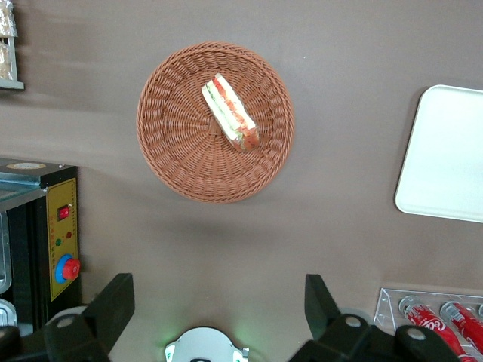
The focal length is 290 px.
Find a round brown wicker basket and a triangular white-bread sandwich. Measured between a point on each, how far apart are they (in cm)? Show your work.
Round brown wicker basket: at (189, 152), depth ≈ 59.6 cm
Triangular white-bread sandwich: at (238, 127), depth ≈ 47.0 cm
Offset in the image plane ≈ 10.7 cm
Depth offset = 59.6 - 47.0 = 12.6 cm
Total distance = sqrt(offset in the image plane^2 + depth offset^2) = sqrt(10.7^2 + 12.6^2) = 16.5 cm
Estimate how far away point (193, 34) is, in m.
0.558
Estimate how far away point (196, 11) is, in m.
0.549
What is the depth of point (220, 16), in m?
0.551
